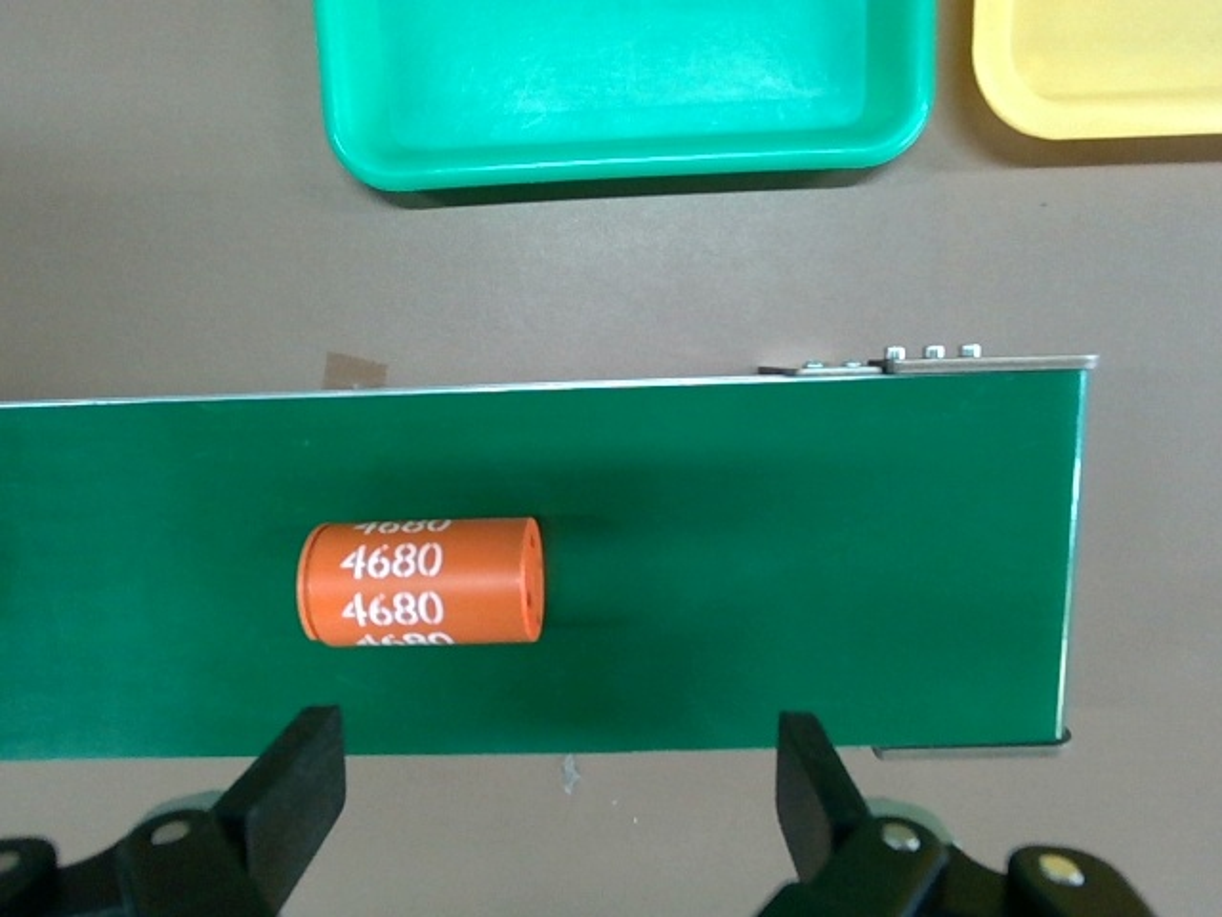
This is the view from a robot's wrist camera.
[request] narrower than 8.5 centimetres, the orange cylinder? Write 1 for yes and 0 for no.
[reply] 1
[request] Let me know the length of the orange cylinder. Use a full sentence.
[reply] The longest measurement of the orange cylinder is around 8.1 centimetres.
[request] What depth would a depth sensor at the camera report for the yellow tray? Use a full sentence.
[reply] Along the camera's viewing axis, the yellow tray is 31.5 centimetres out.
